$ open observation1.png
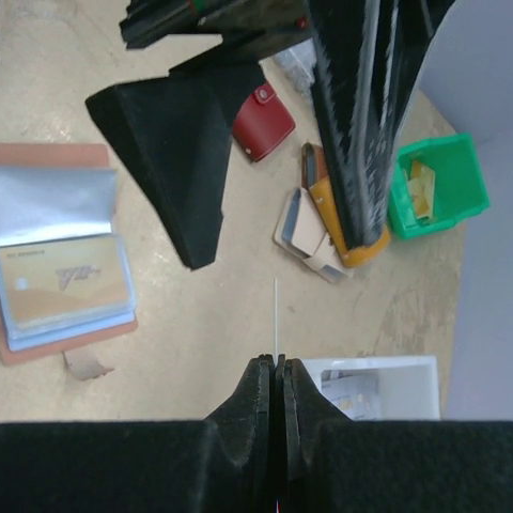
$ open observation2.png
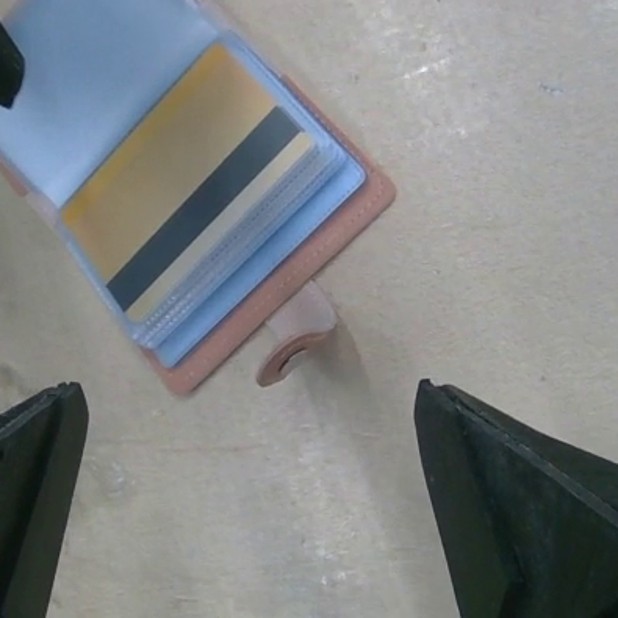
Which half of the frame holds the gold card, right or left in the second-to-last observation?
Left.
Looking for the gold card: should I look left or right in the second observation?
Left.
